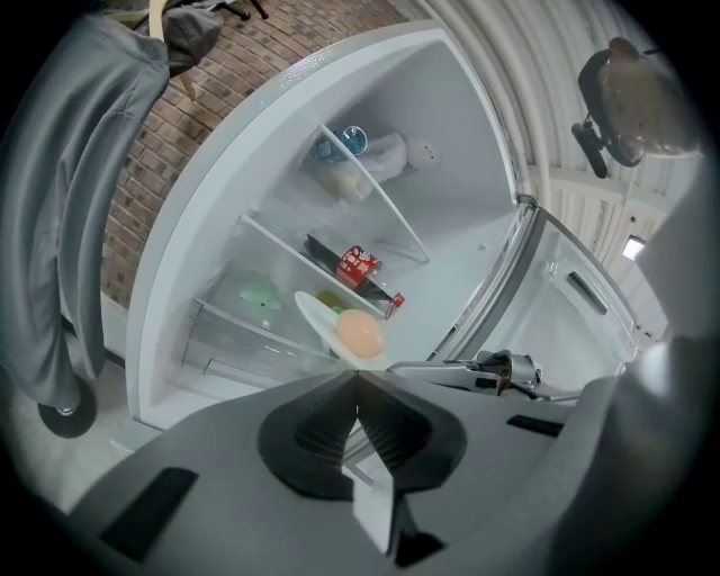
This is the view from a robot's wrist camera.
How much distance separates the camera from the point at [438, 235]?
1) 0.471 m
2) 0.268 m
1
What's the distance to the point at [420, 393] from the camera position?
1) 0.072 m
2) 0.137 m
1
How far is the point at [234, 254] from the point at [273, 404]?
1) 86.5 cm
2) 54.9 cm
2
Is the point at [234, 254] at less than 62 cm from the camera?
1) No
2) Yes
2
